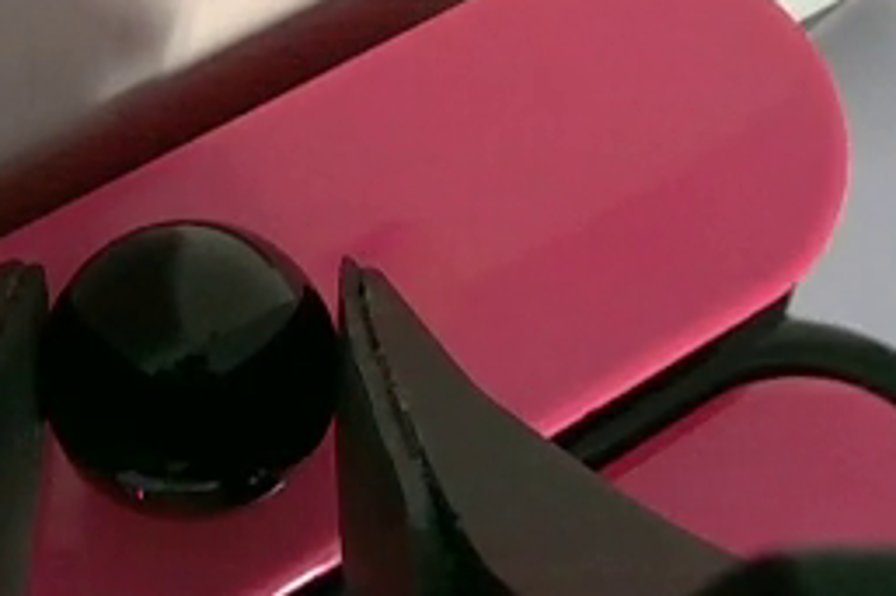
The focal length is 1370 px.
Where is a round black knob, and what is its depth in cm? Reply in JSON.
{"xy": [190, 357], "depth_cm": 13.4}
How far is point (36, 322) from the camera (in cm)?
13.1
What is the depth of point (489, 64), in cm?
16.6
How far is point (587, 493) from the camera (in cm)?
8.5
